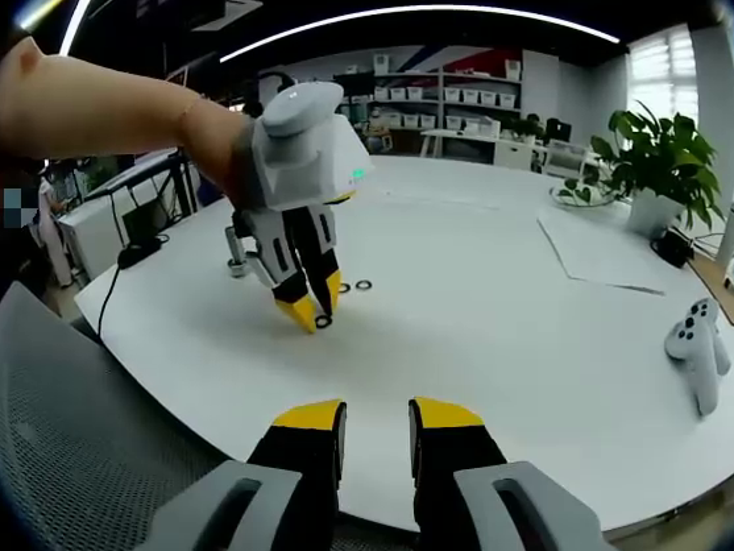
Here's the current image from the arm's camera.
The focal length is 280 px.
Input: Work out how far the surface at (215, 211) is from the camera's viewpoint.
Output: 64.1 centimetres
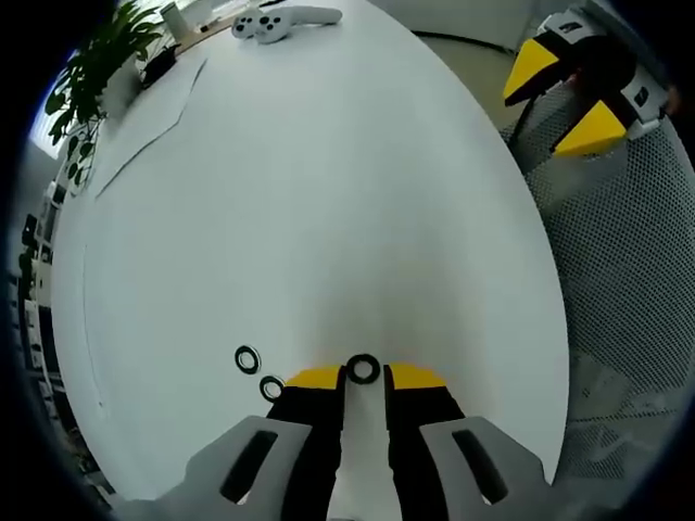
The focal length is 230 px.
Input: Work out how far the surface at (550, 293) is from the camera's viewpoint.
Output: 12.3 centimetres
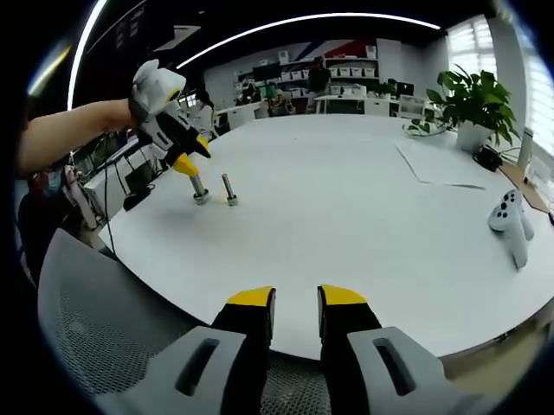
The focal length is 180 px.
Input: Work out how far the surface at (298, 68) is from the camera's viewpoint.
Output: 422.4 centimetres
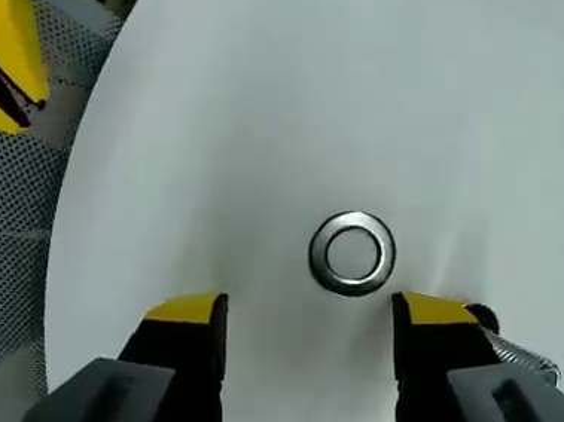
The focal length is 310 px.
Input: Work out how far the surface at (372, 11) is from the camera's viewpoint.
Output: 13.7 centimetres
